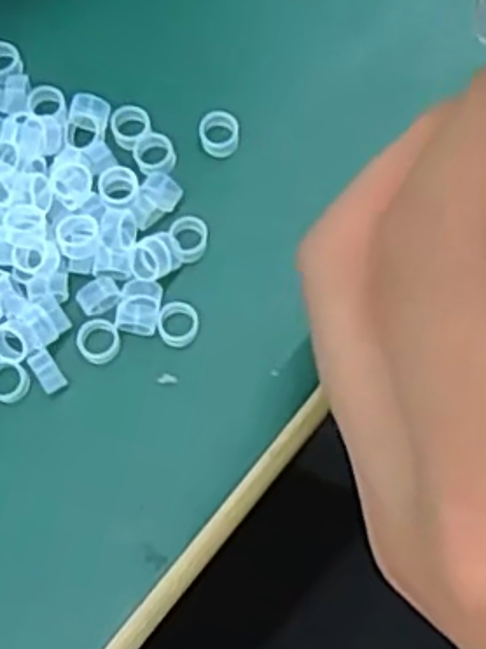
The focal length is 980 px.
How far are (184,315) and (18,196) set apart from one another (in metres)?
0.045

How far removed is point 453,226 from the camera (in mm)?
140

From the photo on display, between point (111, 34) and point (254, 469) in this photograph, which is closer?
point (254, 469)

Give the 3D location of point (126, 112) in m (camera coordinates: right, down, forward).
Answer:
(-0.026, -0.048, 0.224)

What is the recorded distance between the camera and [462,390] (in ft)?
0.440

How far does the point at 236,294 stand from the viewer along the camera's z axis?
0.700 feet

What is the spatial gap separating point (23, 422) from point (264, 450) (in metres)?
0.052

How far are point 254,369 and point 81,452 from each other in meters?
0.041

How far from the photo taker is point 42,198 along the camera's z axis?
0.702ft

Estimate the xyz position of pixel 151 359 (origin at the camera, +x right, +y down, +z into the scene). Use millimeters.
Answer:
(-20, 8, 211)

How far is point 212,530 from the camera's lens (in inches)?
7.95

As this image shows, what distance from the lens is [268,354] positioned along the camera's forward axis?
0.689 feet

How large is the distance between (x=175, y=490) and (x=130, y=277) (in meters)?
0.047

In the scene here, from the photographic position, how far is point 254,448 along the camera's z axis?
206mm

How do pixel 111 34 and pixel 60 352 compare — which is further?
pixel 111 34

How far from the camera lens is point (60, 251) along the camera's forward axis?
0.211m

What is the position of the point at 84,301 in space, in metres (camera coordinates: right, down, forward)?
(-0.034, -0.005, 0.212)

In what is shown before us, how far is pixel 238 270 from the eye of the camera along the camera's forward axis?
0.215m
